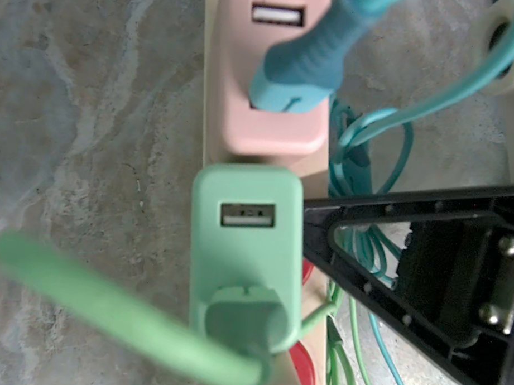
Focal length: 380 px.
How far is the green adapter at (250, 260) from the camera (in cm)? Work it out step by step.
True size ≈ 2.5 cm
Edges: (191, 259), (301, 261)
Apparent size = √((301 - 191)² + (261 - 259)²) = 110 px
Distance = focal length · true size / apparent size = 380 · 2.5 / 110 = 8.6 cm
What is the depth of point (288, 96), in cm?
8.8
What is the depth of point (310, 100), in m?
0.090
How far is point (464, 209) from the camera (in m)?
0.131
